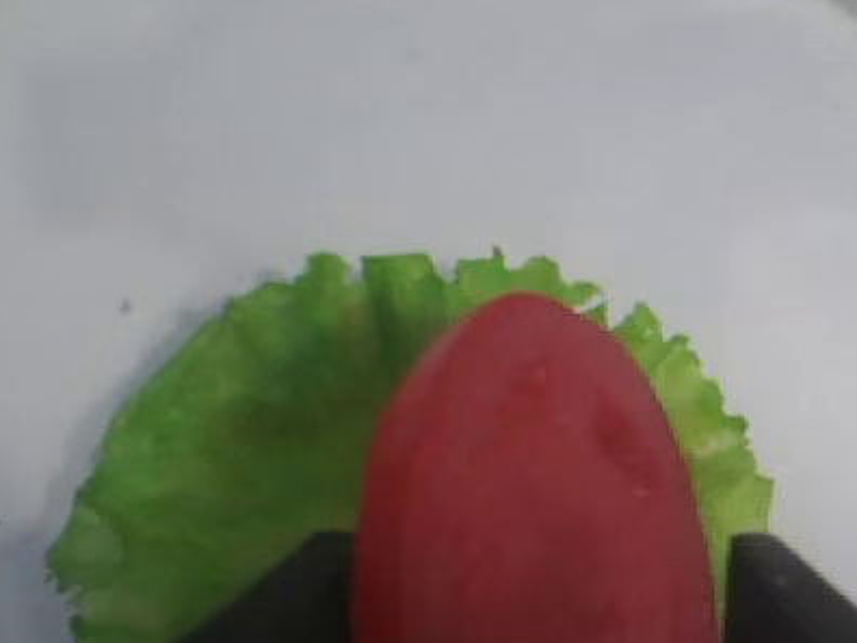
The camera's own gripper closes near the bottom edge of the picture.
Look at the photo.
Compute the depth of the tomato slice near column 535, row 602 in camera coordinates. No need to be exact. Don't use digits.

Eleven centimetres.

